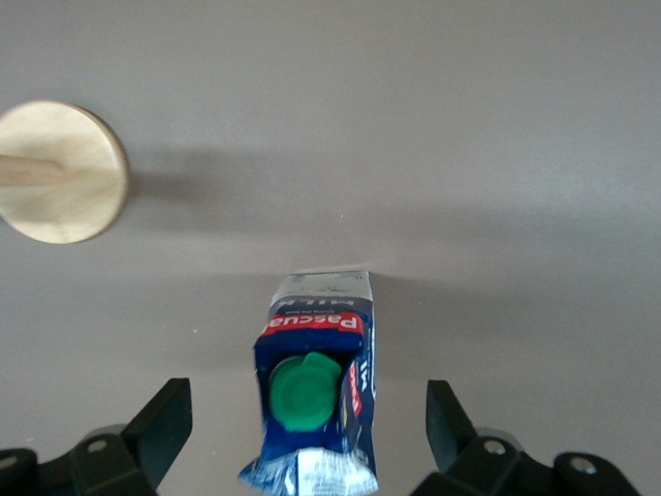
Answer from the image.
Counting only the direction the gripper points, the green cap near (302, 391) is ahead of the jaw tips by 0.011 m.
